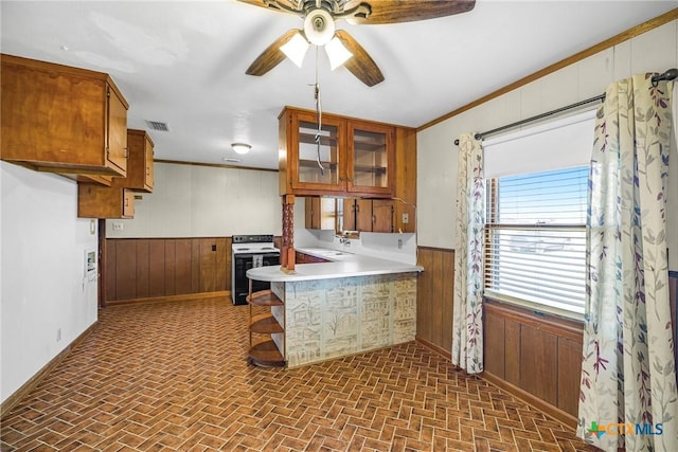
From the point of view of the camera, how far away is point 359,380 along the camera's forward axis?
9.07 ft

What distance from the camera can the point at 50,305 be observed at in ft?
9.51

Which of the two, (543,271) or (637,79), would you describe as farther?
(543,271)

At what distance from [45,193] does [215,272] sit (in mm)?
3330

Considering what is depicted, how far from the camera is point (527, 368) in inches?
95.8

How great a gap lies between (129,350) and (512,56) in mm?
4604

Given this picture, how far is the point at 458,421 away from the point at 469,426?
0.26ft

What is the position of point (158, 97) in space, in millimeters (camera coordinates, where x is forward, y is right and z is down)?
(2807, -1680, -1192)

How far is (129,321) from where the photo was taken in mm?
4406

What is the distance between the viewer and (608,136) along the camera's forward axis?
1.83 meters

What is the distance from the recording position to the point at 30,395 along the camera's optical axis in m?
2.51

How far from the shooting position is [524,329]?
96.4 inches

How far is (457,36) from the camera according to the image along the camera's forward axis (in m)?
1.88

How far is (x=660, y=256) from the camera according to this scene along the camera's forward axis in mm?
1632

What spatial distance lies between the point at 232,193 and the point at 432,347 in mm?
4657

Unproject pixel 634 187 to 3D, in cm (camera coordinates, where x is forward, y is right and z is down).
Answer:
(177, 173, -22)

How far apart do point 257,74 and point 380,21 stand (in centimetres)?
89

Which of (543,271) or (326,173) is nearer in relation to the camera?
(543,271)

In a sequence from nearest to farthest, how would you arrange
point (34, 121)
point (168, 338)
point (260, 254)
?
point (34, 121), point (168, 338), point (260, 254)

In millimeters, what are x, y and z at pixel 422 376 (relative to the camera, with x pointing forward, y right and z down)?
(2842, 783, 1417)

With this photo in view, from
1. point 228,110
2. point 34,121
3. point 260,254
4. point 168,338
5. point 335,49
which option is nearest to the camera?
point 335,49

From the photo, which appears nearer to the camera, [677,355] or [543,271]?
[677,355]

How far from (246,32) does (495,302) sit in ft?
9.39
